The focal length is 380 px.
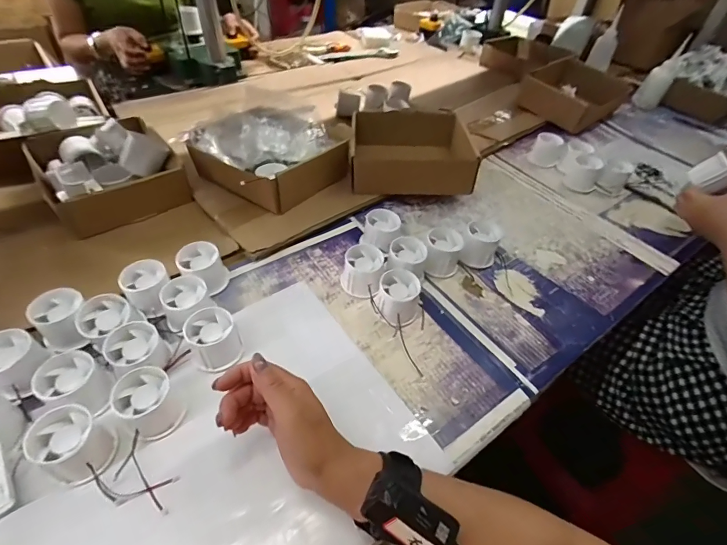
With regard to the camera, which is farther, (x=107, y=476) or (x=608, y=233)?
(x=608, y=233)

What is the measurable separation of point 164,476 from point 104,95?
0.84 meters

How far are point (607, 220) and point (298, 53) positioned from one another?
91.5cm

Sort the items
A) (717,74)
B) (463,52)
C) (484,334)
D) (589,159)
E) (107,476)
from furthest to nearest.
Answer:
(463,52) → (717,74) → (589,159) → (484,334) → (107,476)

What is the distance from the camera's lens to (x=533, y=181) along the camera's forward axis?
76.3cm

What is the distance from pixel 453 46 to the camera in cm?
129.0

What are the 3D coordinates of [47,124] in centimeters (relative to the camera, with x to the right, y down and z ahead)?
(-53.1, -25.0, 64.7)

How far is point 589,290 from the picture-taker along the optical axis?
0.57 m

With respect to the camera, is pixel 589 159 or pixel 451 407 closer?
pixel 451 407

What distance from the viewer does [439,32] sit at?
1.30 m

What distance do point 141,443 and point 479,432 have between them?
0.34m

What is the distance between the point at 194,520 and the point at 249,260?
31.2 cm

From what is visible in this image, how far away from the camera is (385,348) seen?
46.8 cm

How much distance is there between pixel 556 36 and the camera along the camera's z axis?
4.088ft

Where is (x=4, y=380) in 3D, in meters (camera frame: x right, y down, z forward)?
(-0.356, 0.107, 0.382)

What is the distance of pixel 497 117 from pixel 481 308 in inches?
24.26

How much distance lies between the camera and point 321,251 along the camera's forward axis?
1.874ft

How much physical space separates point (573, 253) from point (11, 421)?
74.4 centimetres

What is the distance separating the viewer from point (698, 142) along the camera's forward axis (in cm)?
95.6

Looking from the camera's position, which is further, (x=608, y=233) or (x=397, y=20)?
(x=397, y=20)

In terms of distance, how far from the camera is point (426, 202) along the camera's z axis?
26.64 inches

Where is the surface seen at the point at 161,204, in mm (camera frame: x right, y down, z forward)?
(-321, -108, 613)

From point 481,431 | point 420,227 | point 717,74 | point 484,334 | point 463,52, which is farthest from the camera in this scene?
point 463,52
